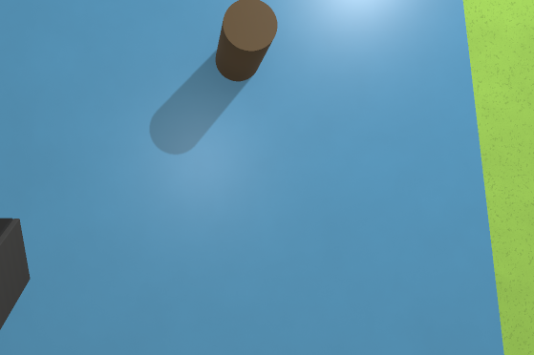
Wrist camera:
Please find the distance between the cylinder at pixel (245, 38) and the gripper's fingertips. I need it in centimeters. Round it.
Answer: 23
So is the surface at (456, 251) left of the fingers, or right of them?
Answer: right
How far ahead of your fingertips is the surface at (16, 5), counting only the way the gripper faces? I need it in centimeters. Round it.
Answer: 31
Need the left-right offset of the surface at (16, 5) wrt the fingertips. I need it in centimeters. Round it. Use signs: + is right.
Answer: -17
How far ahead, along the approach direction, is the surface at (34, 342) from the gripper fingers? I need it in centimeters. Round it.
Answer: 20
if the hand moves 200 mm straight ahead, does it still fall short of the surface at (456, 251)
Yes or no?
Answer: Yes.
